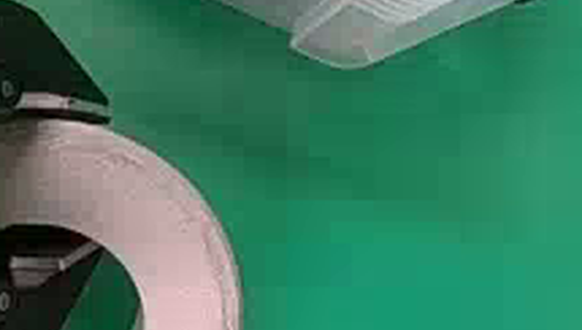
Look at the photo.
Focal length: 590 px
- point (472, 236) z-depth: 30 cm
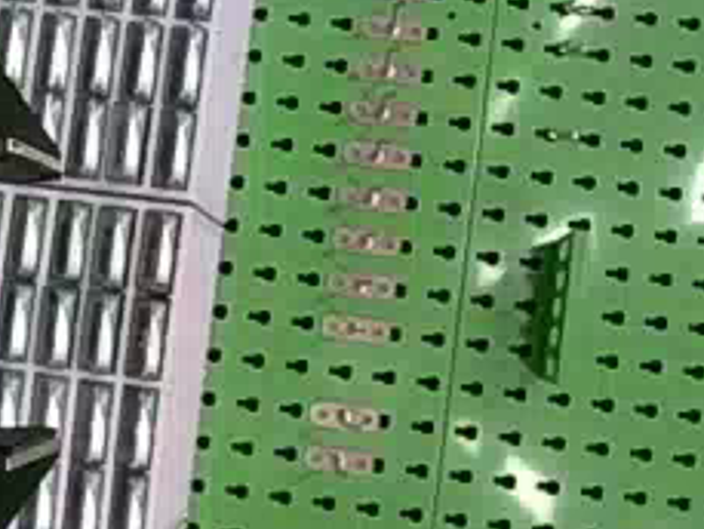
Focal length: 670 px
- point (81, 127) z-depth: 62 cm
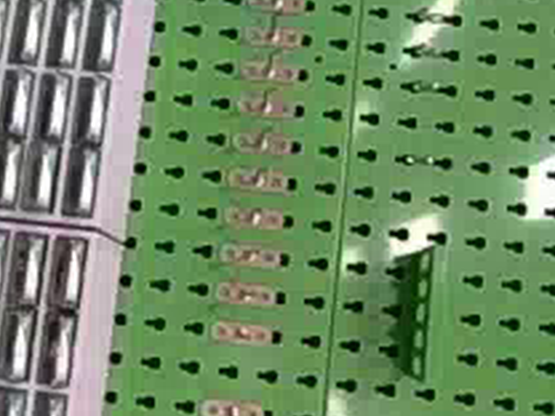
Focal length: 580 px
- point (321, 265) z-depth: 78 cm
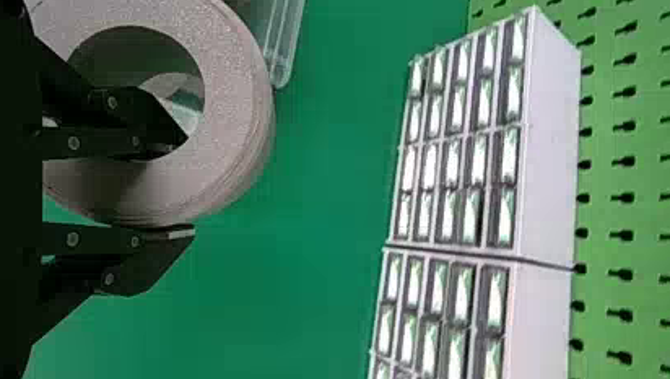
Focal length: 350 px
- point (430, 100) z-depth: 57 cm
